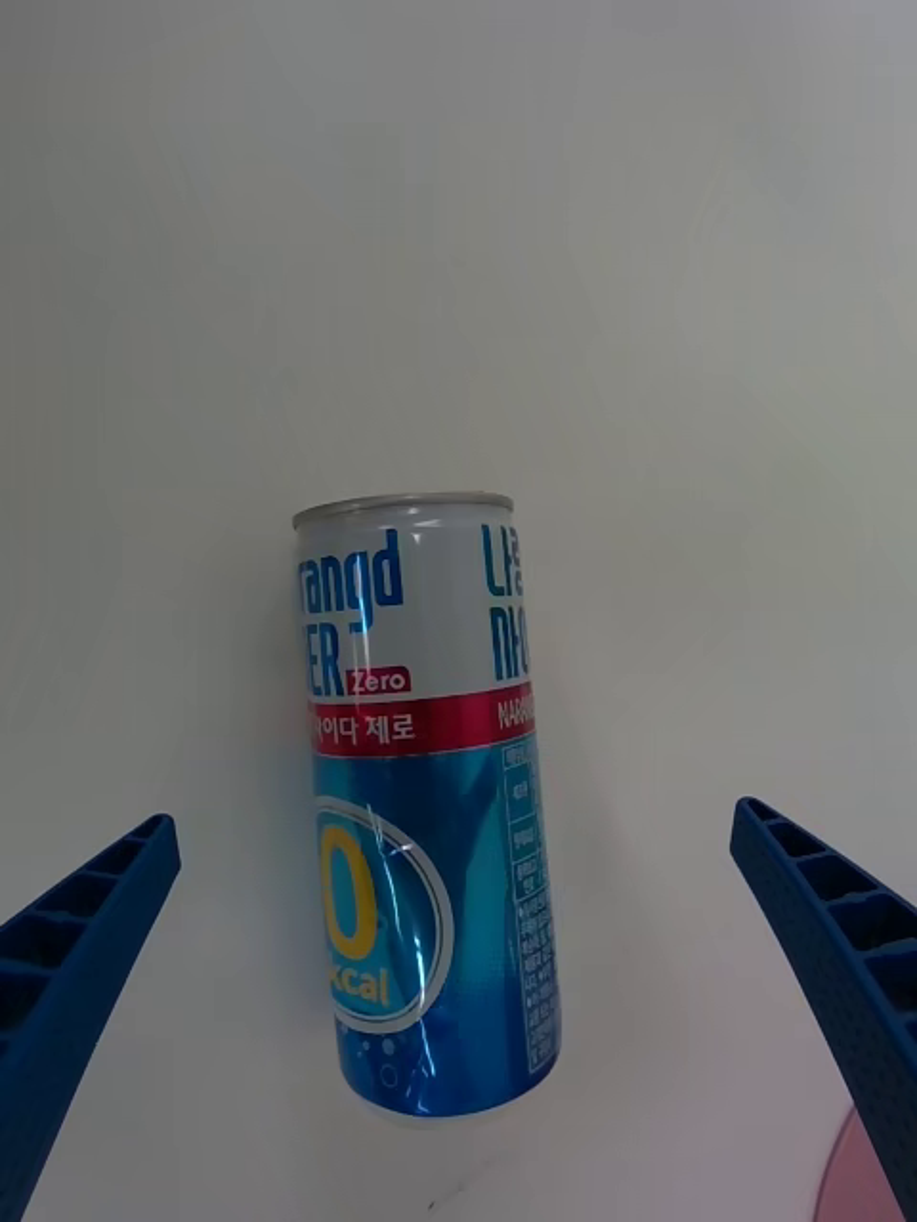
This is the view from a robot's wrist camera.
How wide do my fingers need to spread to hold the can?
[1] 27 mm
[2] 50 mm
2
